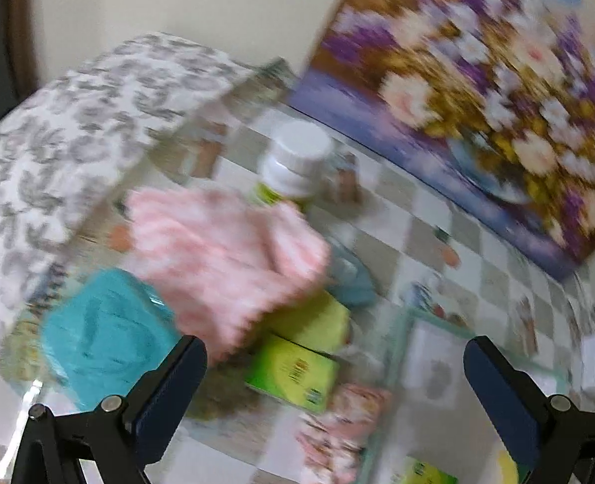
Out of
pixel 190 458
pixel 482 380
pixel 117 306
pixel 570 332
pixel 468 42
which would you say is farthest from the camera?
pixel 570 332

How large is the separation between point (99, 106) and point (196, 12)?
0.287m

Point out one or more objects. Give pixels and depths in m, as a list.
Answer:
- teal container [101, 337]: 0.137 m
- teal-rimmed white tray [439, 412]: 0.243 m
- flower painting [489, 93]: 0.309 m
- pink knitted cloth [225, 257]: 0.199 m
- checkered counter [434, 257]: 0.347 m

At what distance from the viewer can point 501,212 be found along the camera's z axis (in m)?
0.395

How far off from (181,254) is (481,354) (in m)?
0.197

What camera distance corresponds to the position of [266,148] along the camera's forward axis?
1.206ft

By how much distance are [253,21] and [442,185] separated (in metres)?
0.426

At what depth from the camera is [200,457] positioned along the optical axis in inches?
7.24

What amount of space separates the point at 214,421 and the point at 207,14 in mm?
629

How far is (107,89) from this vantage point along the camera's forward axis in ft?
1.162

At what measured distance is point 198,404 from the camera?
20.7 centimetres

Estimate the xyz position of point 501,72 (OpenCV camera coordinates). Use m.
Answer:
(0.256, -0.225, 0.285)

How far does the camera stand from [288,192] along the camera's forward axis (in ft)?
0.850

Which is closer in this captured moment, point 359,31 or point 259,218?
point 259,218

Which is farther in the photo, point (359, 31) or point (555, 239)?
point (555, 239)

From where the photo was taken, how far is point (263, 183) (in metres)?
0.267

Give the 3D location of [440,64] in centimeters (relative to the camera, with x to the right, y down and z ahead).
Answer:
(17.7, -23.3, 31.5)

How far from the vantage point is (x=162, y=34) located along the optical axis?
1.555ft
